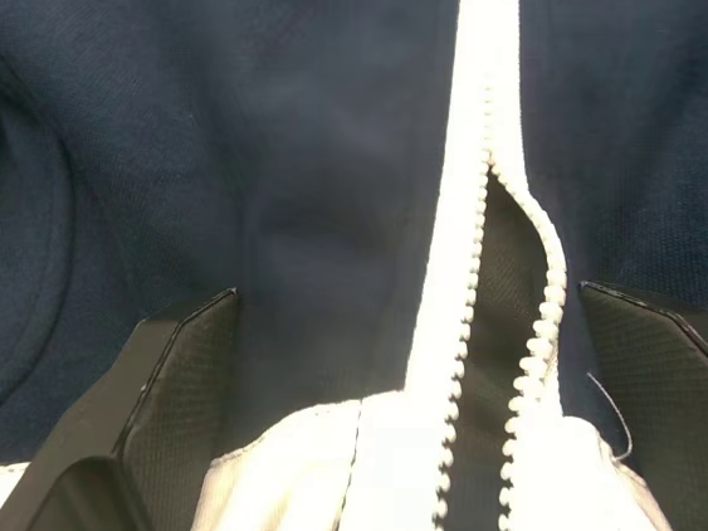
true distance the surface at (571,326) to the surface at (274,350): 0.058 m
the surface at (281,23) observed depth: 0.105 m
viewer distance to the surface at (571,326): 0.095 m
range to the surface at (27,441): 0.085 m
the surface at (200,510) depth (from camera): 0.078 m
